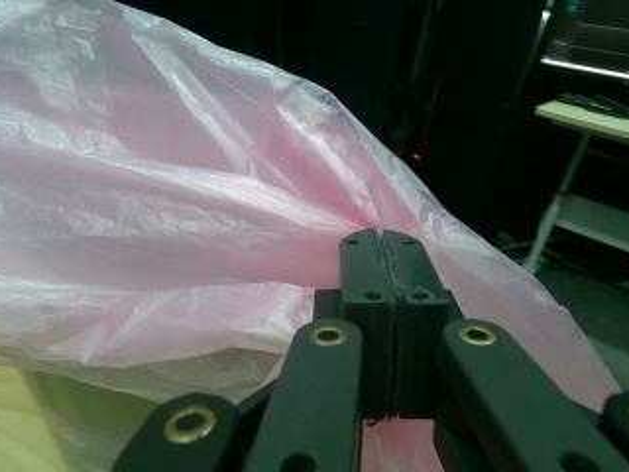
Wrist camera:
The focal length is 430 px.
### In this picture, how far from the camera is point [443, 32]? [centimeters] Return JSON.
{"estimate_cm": 182.8}

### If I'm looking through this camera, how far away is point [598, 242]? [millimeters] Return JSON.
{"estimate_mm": 1816}

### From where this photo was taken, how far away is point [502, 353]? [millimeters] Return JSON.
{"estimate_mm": 64}

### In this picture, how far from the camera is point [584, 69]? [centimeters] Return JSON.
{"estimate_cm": 144.8}

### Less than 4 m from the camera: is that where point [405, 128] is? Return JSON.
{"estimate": true}

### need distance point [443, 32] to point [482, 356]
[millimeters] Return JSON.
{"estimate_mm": 2057}

